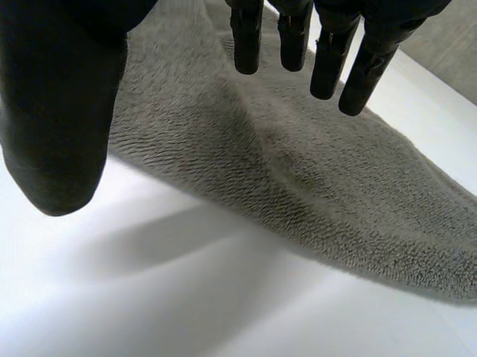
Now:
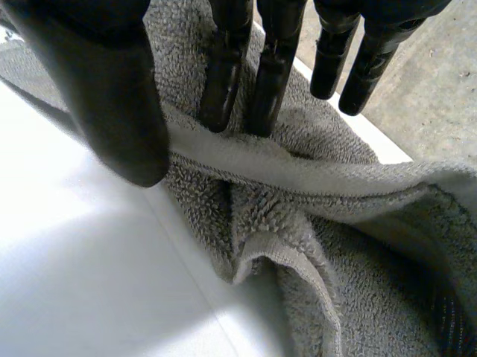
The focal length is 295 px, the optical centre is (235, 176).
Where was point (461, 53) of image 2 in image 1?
out of view
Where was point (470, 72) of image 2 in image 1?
out of view
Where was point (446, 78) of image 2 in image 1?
out of view
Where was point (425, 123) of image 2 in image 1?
out of view
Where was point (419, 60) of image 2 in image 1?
out of view
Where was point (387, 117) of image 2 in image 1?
[461, 75]
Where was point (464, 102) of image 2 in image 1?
out of view
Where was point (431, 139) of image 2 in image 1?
out of view
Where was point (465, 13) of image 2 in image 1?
out of view
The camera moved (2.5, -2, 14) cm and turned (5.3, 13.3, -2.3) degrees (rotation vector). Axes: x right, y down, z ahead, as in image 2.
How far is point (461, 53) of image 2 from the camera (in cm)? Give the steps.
Match in image 1: out of view, so can't triangulate
Depth ≈ 47.5 cm
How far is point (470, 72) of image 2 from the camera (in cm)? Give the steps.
Match in image 1: out of view, so can't triangulate
Depth ≈ 47.0 cm
